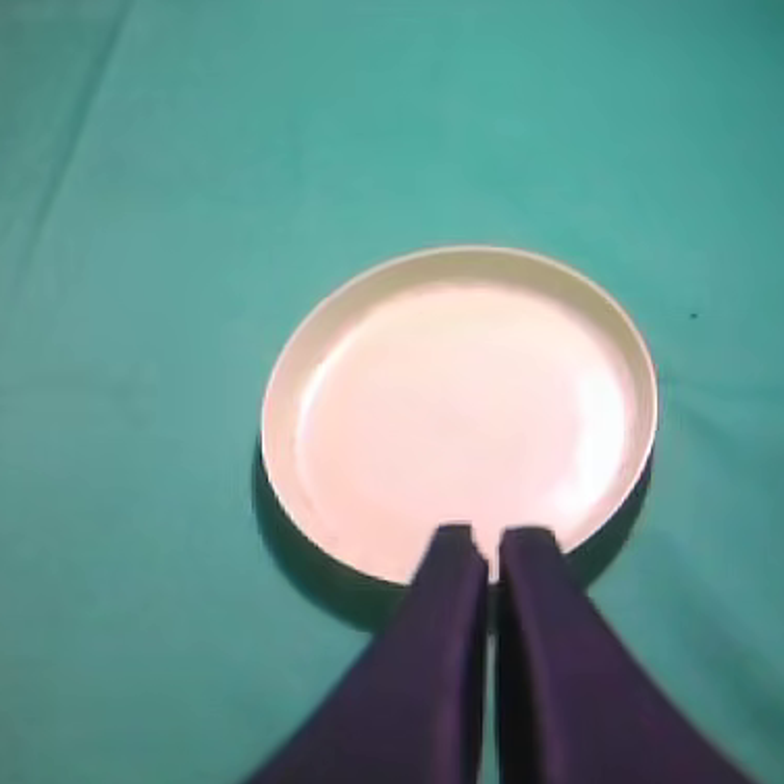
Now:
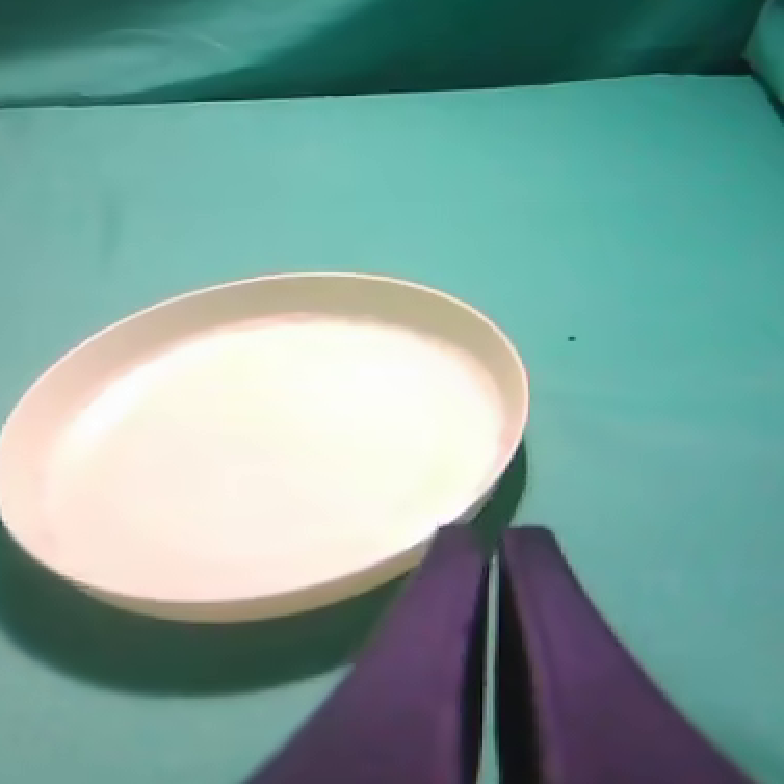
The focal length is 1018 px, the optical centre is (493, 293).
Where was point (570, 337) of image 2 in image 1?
[692, 314]
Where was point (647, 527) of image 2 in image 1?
[741, 518]
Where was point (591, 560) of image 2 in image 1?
[696, 545]
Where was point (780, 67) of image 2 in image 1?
out of view
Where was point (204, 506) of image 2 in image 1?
[409, 472]
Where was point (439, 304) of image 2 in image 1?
[582, 285]
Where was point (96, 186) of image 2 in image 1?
[271, 89]
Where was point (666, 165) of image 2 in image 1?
out of view
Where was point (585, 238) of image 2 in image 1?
[711, 183]
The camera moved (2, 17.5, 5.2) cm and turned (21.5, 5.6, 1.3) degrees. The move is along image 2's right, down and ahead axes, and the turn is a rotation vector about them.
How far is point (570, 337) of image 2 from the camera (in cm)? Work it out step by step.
Same point in image 1: (692, 314)
Lens distortion: small
With the camera's turn undone = (692, 314) rotated by (-21.5, -5.6, -1.3) degrees = (606, 711)
Parallax in y = 711 - 337 = 374 px
Pixels from centre = 711 - 293 = 418 px
Depth = (focal length × move down - pixels from centre × move ahead) / parallax = (1018 × 17.5 - 418 × 5.2) / 374 = (17815 - 2173.6) / 374 = 15641.4 / 374 = 41.8 cm
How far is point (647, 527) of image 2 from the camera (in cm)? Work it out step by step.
Same point in image 1: (741, 518)
Lens distortion: small
With the camera's turn undone = (741, 518) rotated by (-21.5, -5.6, -1.3) degrees = (681, 962)
Parallax in y = 962 - 527 = 435 px
Pixels from centre = 962 - 293 = 669 px
Depth = (focal length × move down - pixels from centre × move ahead) / parallax = (1018 × 17.5 - 669 × 5.2) / 435 = (17815 - 3478.8) / 435 = 14336.2 / 435 = 33.0 cm
